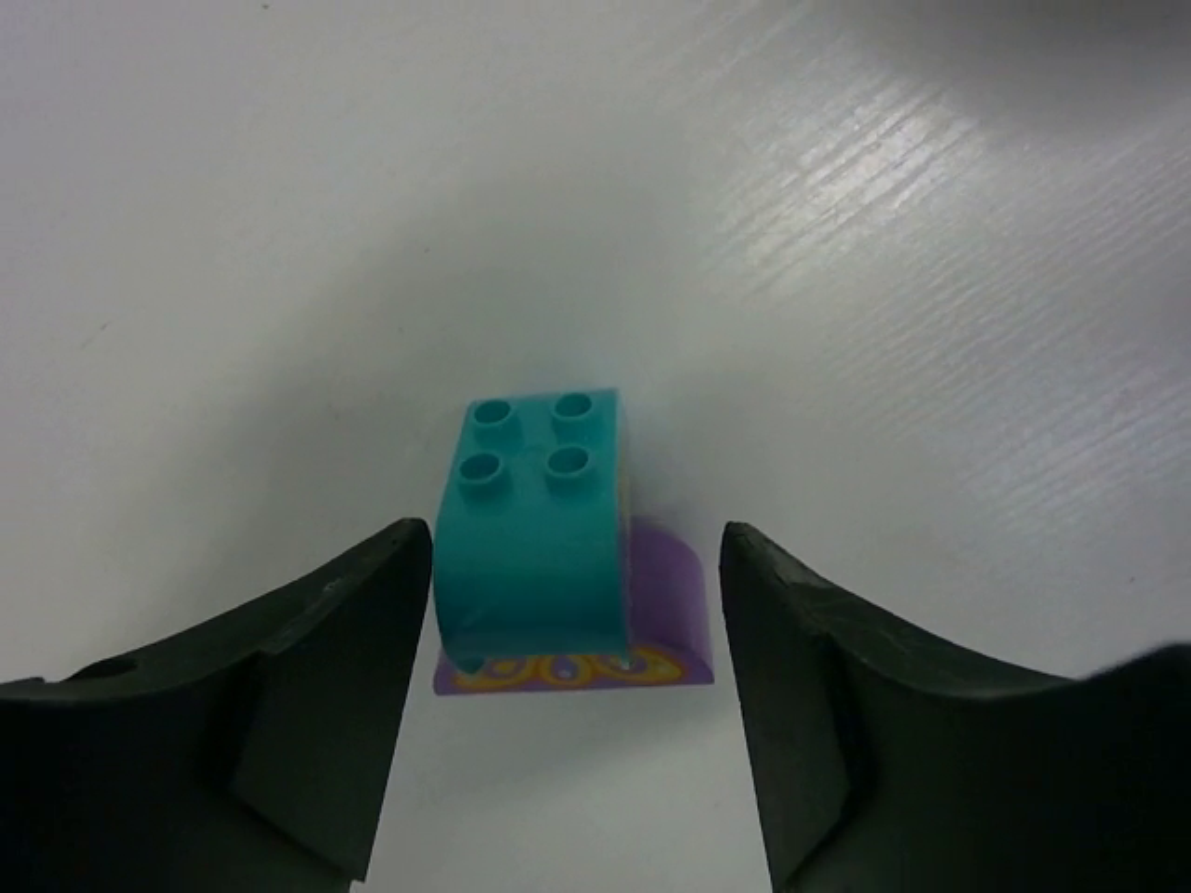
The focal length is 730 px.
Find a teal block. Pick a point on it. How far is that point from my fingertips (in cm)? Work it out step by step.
Where the fingertips would meet: at (571, 536), depth ≈ 14.9 cm
Teal block: at (531, 531), depth ≈ 12.7 cm
Forward = object depth − fingertip depth = 12.7 − 14.9 = -2.2 cm
Right of the fingertips ≈ -0.6 cm
Down from the fingertips ≈ -0.3 cm
Total distance = √(forward² + right² + down²) = √((-2.2)² + (-0.6)² + (-0.3)²) = 2.3 cm
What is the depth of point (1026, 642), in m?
0.181
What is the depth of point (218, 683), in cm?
7.1
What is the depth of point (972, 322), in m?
0.162
